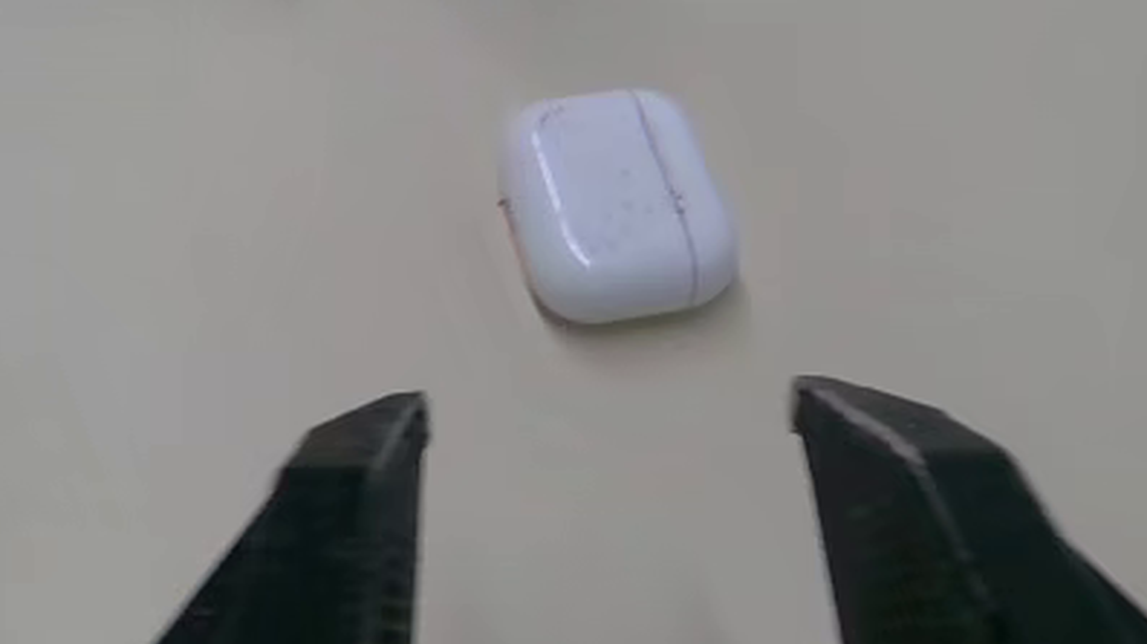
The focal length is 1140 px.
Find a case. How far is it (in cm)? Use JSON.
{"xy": [619, 209], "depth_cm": 23.0}
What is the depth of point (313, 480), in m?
0.076
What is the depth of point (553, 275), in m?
0.226
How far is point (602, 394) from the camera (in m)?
0.226
